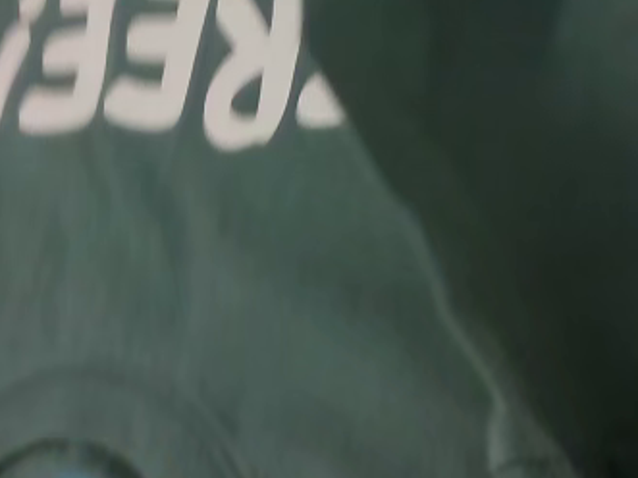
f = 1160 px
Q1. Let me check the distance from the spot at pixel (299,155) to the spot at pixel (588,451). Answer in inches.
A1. 4.5 in

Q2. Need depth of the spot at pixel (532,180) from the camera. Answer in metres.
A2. 0.254 m

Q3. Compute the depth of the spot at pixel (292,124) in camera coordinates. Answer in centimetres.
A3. 31.1 cm

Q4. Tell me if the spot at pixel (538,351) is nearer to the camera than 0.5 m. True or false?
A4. true

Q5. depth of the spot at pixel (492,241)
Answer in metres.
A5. 0.250 m

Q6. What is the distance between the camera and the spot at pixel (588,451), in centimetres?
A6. 23.2 cm

